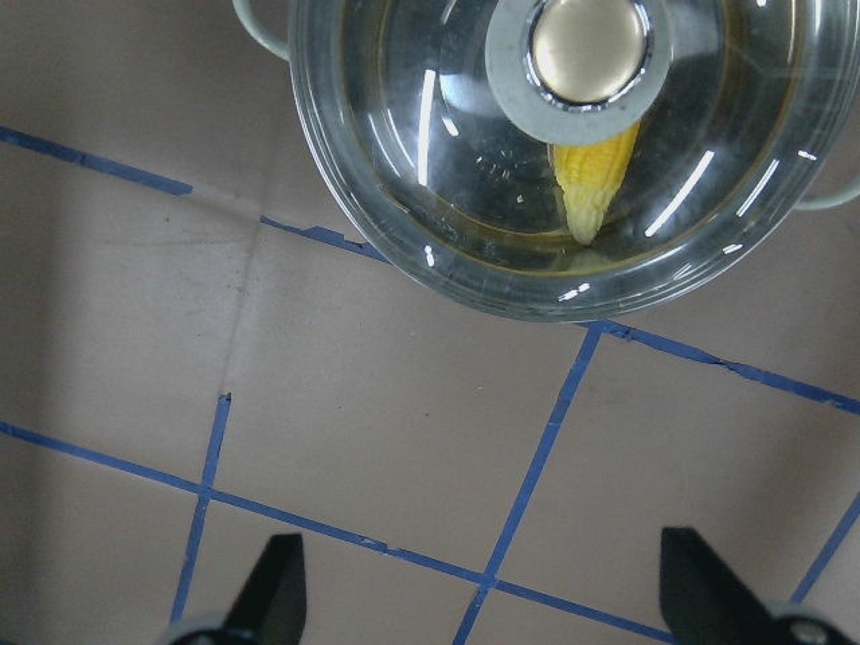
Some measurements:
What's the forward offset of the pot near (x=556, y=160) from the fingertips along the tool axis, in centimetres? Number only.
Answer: 17.8
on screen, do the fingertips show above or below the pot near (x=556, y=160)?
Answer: below
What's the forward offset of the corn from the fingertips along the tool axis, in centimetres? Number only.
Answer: 16.8
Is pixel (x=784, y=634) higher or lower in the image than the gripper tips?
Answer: lower
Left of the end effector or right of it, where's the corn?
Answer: right
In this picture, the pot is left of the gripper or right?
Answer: right
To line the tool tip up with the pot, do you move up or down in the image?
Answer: up
